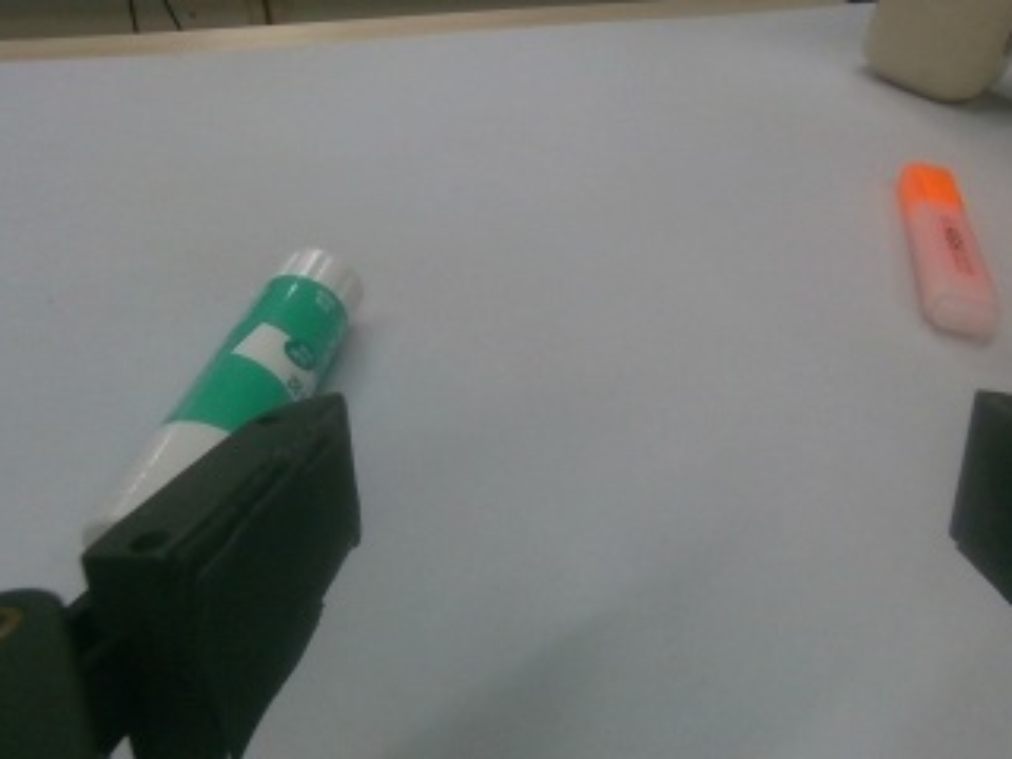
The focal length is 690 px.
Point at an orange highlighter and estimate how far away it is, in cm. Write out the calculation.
Pixel: (950, 251)
Opposite edges: (912, 259), (977, 245)
Apparent size = √((977 - 912)² + (259 - 245)²) = 66 px
Actual size ≈ 2.6 cm
Distance = focal length · actual size / apparent size = 690 · 2.6 / 66 = 27.2 cm
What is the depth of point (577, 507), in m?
0.176
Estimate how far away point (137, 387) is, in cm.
18.7
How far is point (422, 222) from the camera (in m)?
0.260
